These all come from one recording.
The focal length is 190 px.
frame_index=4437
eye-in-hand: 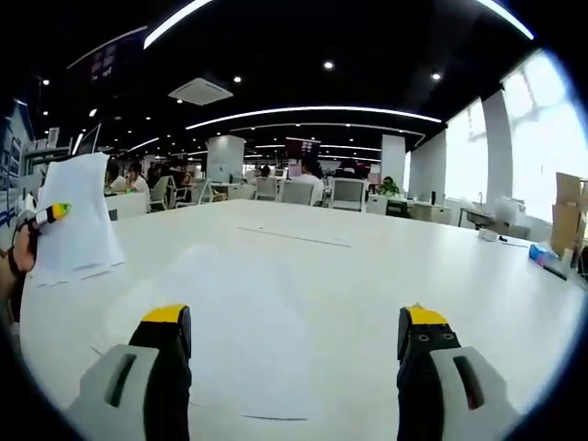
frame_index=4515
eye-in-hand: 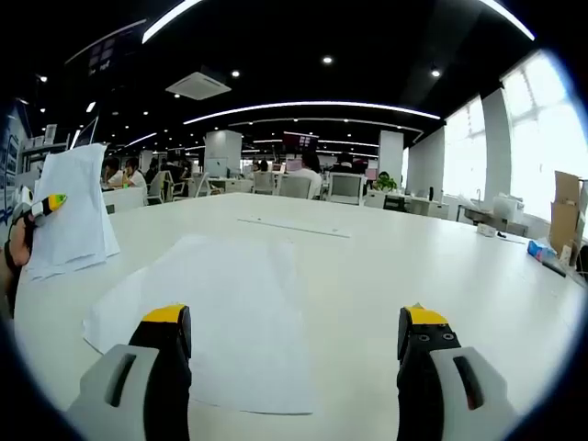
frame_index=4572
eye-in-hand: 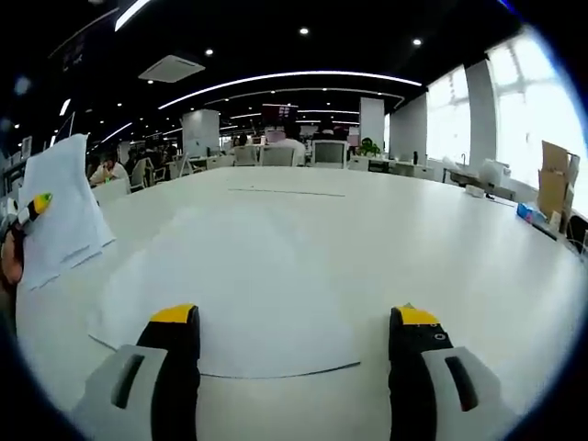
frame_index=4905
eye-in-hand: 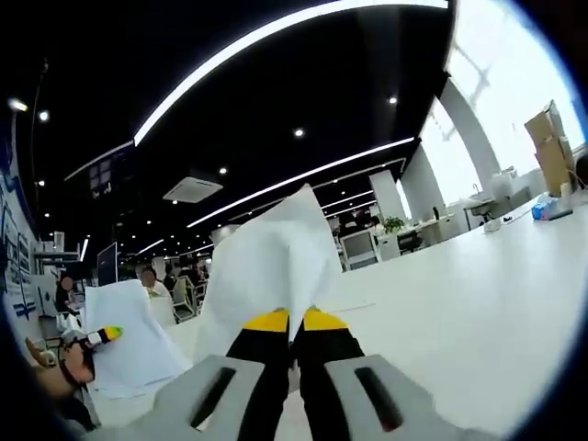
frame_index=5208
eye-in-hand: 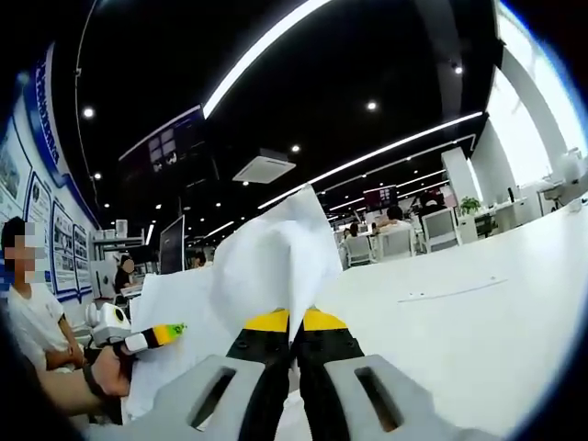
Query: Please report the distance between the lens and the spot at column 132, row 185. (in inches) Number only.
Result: 28
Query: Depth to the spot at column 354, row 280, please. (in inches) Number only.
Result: 31
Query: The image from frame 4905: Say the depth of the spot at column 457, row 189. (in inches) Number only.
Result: 107
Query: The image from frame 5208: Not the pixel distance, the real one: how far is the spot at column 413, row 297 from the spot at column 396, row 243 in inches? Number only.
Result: 78
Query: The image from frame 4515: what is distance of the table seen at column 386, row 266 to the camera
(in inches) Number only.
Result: 11
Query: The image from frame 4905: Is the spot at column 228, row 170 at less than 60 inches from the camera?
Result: No.
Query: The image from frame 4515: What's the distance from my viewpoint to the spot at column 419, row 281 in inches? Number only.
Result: 9
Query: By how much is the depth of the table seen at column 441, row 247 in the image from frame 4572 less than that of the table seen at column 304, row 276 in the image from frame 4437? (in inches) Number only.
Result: 3
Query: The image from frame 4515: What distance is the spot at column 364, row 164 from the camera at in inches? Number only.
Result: 210
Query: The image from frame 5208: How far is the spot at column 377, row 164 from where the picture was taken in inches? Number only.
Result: 192
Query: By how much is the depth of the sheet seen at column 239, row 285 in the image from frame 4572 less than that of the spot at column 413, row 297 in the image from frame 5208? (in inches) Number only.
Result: 10
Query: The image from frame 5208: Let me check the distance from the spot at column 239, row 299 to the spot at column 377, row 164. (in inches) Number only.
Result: 218
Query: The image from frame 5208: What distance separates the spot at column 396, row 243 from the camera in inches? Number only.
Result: 83
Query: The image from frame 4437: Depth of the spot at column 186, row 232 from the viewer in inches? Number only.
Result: 17
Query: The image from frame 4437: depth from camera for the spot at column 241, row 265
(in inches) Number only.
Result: 12
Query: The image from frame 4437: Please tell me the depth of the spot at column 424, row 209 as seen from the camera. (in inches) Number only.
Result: 109
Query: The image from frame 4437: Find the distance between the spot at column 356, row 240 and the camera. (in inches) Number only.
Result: 19
